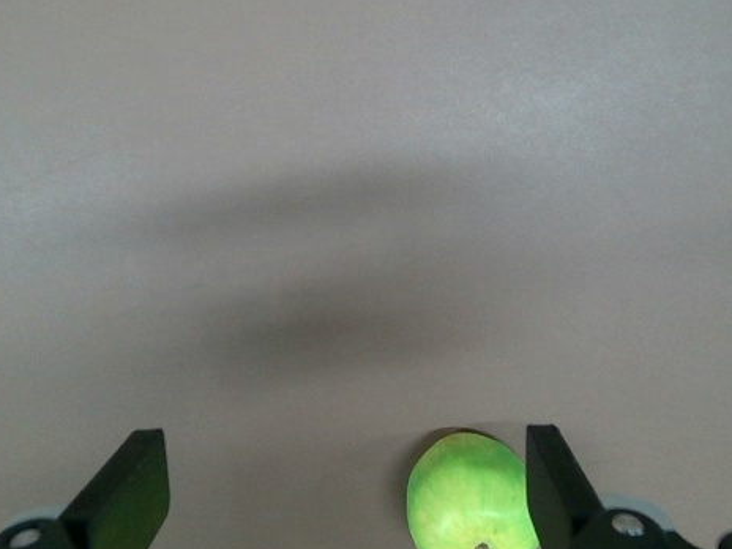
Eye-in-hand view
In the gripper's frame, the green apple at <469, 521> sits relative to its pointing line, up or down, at 12.8 centimetres down.
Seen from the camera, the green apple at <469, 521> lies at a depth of 33.5 centimetres.
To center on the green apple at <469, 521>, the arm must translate right.
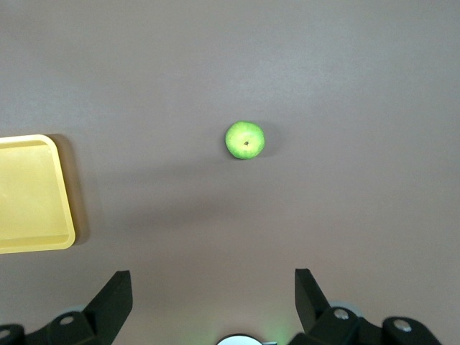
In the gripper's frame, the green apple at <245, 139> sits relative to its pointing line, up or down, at 8.1 centimetres up.
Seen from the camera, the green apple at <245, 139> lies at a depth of 53.1 centimetres.
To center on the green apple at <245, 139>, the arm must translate right.
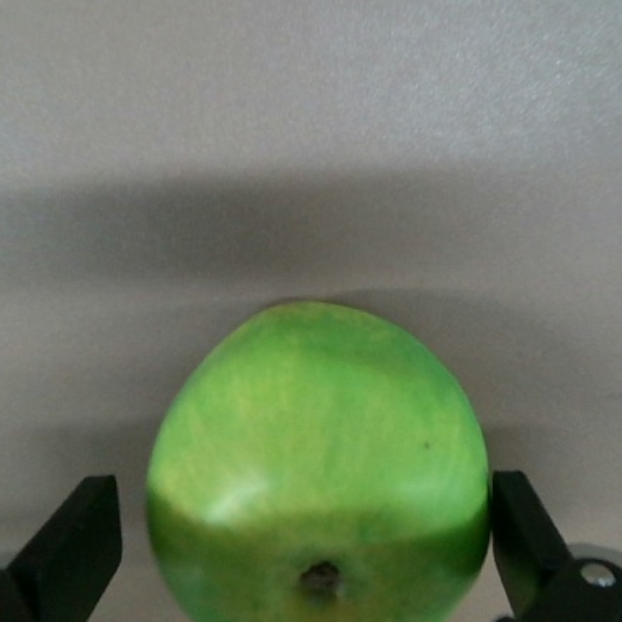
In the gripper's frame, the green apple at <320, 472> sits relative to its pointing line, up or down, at 2.3 centimetres up.
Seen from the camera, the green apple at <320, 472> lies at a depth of 12.0 centimetres.
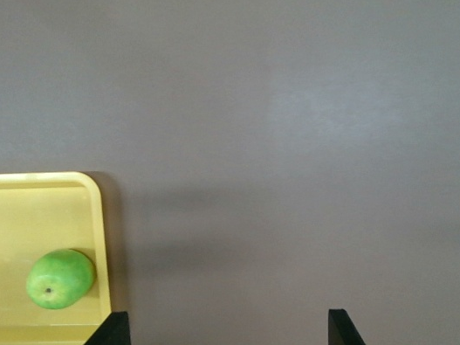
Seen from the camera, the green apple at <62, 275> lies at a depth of 43.9 centimetres.
